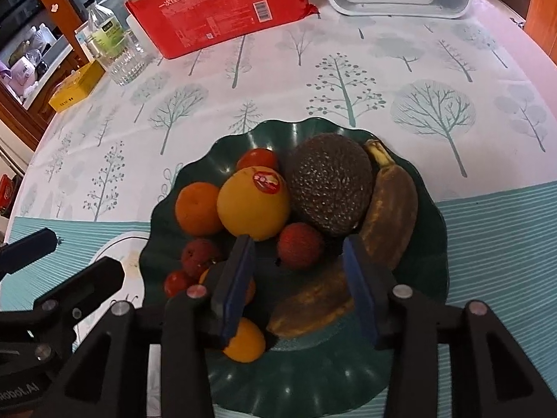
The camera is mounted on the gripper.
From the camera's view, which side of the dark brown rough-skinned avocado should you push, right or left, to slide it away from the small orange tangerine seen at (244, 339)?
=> Left
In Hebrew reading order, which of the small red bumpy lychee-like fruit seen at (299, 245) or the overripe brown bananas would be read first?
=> The overripe brown bananas
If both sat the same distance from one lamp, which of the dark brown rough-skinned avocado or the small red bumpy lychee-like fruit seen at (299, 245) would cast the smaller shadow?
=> The small red bumpy lychee-like fruit
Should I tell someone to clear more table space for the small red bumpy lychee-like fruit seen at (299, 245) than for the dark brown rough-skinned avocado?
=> No
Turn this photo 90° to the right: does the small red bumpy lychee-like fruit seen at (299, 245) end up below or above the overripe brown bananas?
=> Above
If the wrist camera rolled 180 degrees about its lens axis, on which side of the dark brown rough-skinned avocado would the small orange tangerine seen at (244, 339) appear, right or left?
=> Right
